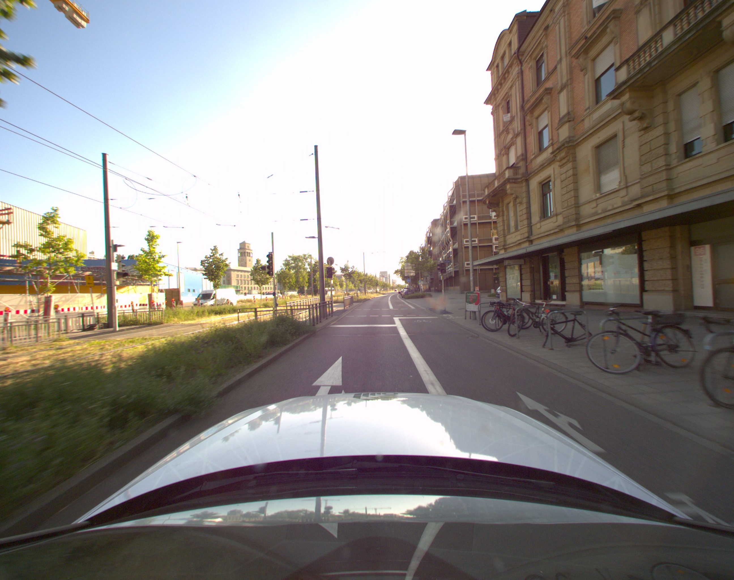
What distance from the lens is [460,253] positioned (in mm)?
49889

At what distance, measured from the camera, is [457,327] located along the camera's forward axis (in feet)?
34.7

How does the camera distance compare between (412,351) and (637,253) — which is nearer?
(412,351)

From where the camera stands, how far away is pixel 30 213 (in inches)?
1887

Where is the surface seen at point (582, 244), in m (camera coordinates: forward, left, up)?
(13.24, -10.17, 2.07)

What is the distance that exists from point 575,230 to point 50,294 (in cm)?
3399

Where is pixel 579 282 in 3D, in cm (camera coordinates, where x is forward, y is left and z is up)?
(1375, -1039, 29)

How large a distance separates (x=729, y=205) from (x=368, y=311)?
1535cm

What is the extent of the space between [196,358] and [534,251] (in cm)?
1635

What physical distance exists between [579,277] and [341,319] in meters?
12.1

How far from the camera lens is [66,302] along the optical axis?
2320cm

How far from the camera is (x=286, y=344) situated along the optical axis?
726 centimetres

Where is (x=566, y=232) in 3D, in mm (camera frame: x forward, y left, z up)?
(14463, -10254, 2920)

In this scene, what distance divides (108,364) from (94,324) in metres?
16.1

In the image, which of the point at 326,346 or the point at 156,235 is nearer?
the point at 326,346

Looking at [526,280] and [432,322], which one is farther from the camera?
[526,280]

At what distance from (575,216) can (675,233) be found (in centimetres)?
456

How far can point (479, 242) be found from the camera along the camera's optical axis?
162 ft

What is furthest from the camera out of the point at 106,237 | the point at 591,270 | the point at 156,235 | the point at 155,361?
the point at 156,235

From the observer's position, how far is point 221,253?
2475 cm

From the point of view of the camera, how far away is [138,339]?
34.9ft

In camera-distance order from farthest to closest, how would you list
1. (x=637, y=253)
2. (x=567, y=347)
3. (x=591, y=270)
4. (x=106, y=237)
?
(x=106, y=237) > (x=591, y=270) > (x=637, y=253) > (x=567, y=347)

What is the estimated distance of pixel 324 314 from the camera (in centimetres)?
1382
